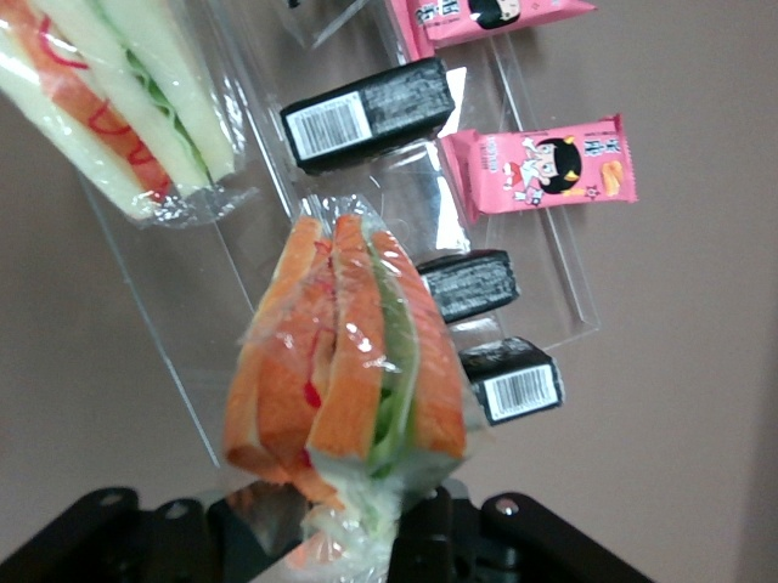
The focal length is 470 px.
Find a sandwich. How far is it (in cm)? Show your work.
Position in the image: (103, 73)
Opposite edges: (39, 127), (188, 48)
Size in pixels = √((188 − 39)² + (127 − 48)²) = 169 px
Physical size ≈ 5.2 cm
Depth = focal length × physical size ÷ size in pixels = 470 × 5.2 ÷ 169 = 14.5 cm
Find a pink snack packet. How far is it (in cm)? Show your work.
Position in the image: (574, 164)
Opposite edges: (453, 176), (630, 157)
Size in pixels = √((630 − 453)² + (176 − 157)²) = 178 px
Physical size ≈ 11.3 cm
Depth = focal length × physical size ÷ size in pixels = 470 × 11.3 ÷ 178 = 29.8 cm
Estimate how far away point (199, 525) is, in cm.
9.7
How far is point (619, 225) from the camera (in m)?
0.363
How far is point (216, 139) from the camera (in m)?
0.174
